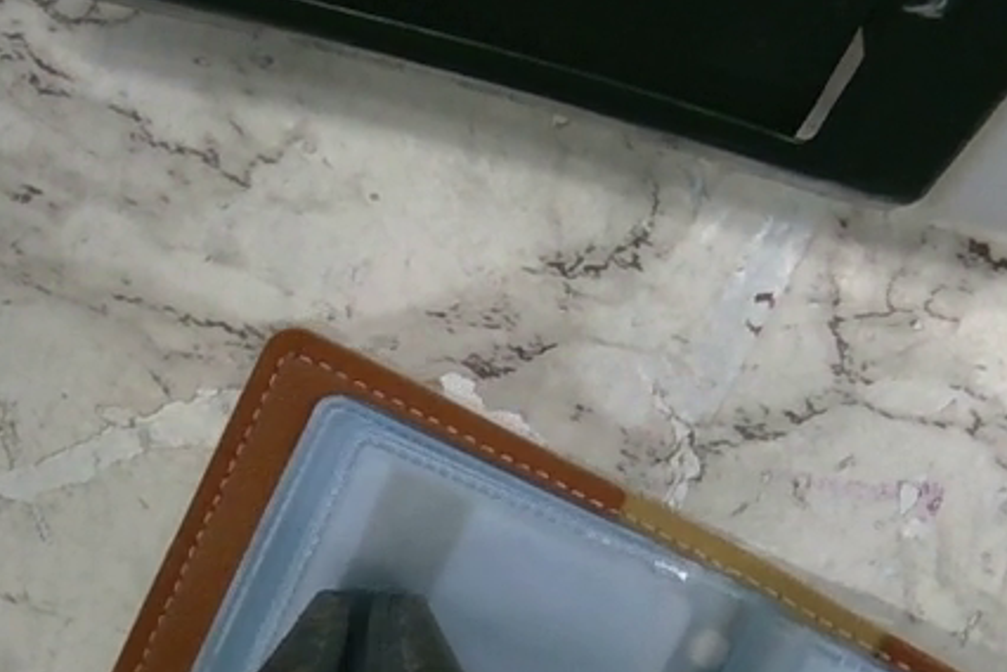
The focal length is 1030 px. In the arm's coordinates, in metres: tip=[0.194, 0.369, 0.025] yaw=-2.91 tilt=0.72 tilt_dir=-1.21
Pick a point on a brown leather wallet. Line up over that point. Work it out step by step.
Brown leather wallet: pixel (313, 372)
Spot straight below the gripper: (378, 591)
Offset right in the image ≈ -0.009 m
Offset up in the image ≈ 0.034 m
Image right, in the arm's axes = (cos(yaw), sin(yaw)) = (cos(-2.91), sin(-2.91)) = (-0.973, -0.230)
Image up, in the arm's axes = (-sin(yaw), cos(yaw)) = (0.230, -0.973)
Move = offset right × image right + offset up × image up = -0.009 × (-0.973, -0.230) + 0.034 × (0.230, -0.973) = (0.017, -0.031) m
New position = tip + move = (0.194, 0.369) + (0.017, -0.031) = (0.211, 0.338) m
Length of the move = √(0.017² + (-0.031)²) = 0.035 m
Lined up already (within 0.02 m)? 0.035 ≥ 0.02, so no
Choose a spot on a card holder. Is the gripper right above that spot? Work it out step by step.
Card holder: pixel (667, 658)
Spot straight below the gripper: (378, 591)
Offset right in the image ≈ 0.044 m
Offset up in the image ≈ -0.009 m
Image right, in the arm's axes = (cos(yaw), sin(yaw)) = (cos(-2.91), sin(-2.91)) = (-0.973, -0.230)
Image up, in the arm's axes = (-sin(yaw), cos(yaw)) = (0.230, -0.973)
Move = offset right × image right + offset up × image up = 0.044 × (-0.973, -0.230) + (-0.009) × (0.230, -0.973) = (-0.045, -0.001) m
New position = tip + move = (0.194, 0.369) + (-0.045, -0.001) = (0.149, 0.368) m
Length of the move = √((-0.045)² + (-0.001)²) = 0.045 m
Lined up (within 0.02 m)? 0.045 ≥ 0.02, so no
